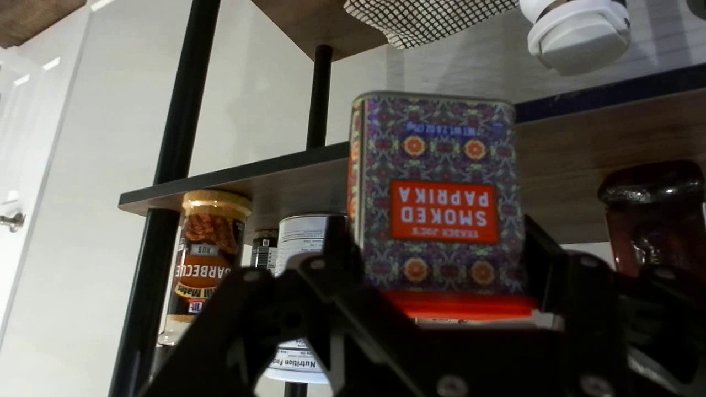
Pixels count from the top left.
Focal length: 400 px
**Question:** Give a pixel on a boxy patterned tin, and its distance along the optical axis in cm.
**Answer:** (444, 220), 13.0 cm

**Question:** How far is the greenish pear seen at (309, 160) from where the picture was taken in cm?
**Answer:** Not in the image.

